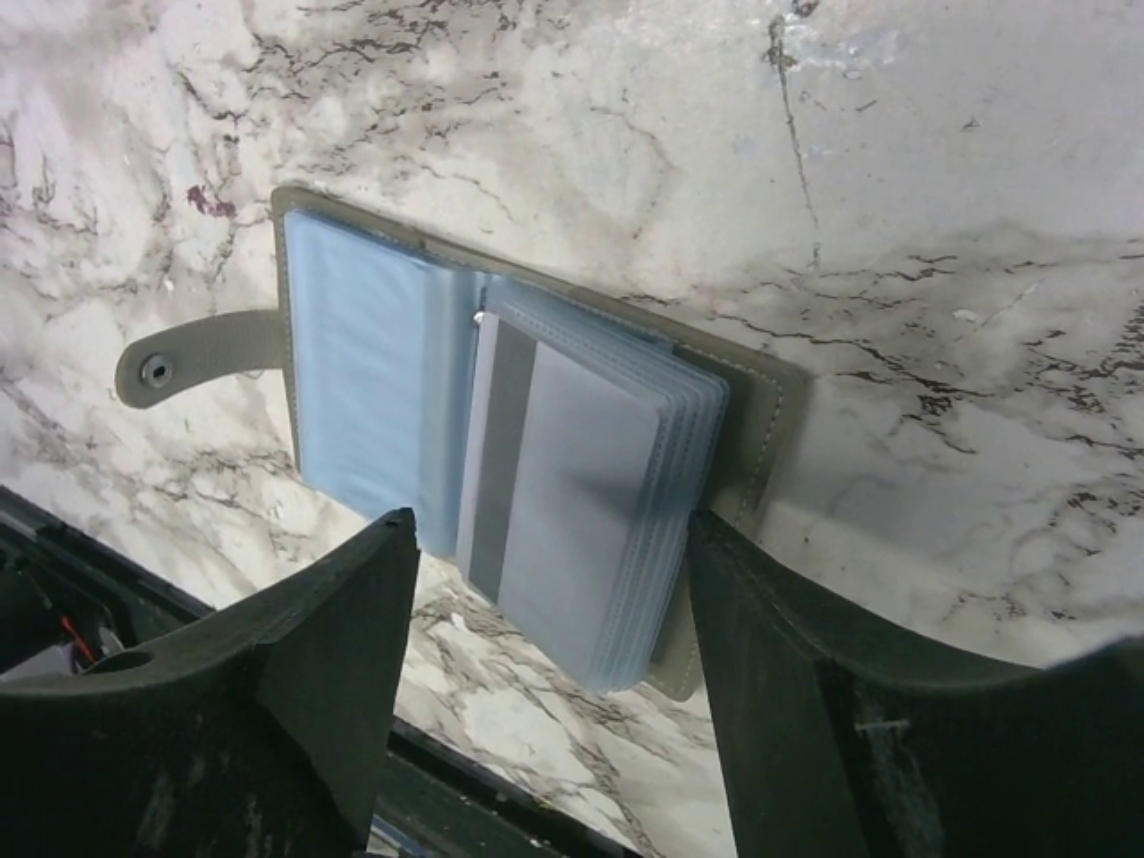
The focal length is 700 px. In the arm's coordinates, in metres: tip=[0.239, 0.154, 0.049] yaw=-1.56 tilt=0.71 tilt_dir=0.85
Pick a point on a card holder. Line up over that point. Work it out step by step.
Card holder: pixel (370, 338)
Where the gripper would land: (586, 496)
Gap right in the picture: about -0.076 m
Gap up in the picture: about 0.025 m
Picture right, in the arm's axes = (cos(yaw), sin(yaw)) = (cos(-1.56), sin(-1.56)) = (0.011, -1.000)
Picture up, in the arm's axes = (-sin(yaw), cos(yaw)) = (1.000, 0.011)
Move = gap right * picture right + gap up * picture up = -0.076 * (0.011, -1.000) + 0.025 * (1.000, 0.011) = (0.024, 0.076) m
Target = tip + move = (0.239, 0.154) + (0.024, 0.076) = (0.263, 0.230) m
Length of the move = sqrt(0.024^2 + 0.076^2) = 0.080 m
Lined up to begin with (within 0.02 m)? 0.080 >= 0.02, so no
